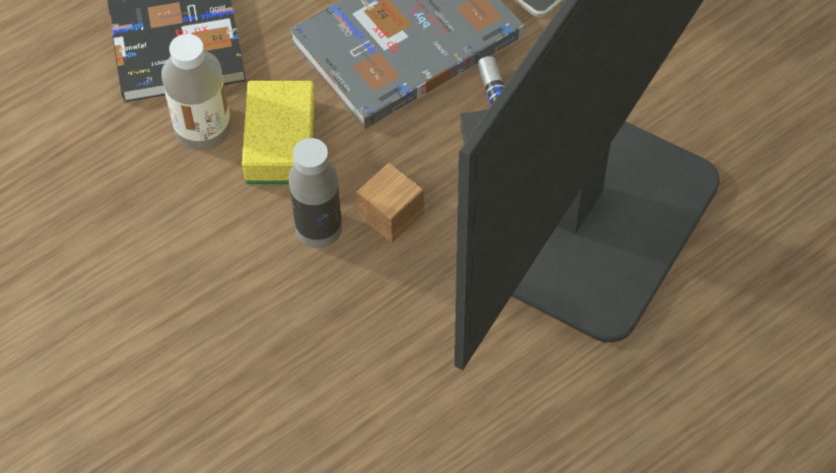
Query: Tell me the distance between the camera and the block at column 390, row 202. (in feet)
Result: About 5.1ft
Query: please estimate depth for the point at column 128, row 332
(in feet)
Result: About 5.0ft
Query: Compute the depth of the point at column 110, row 205 in camera coordinates. (in feet)
Result: About 5.2ft
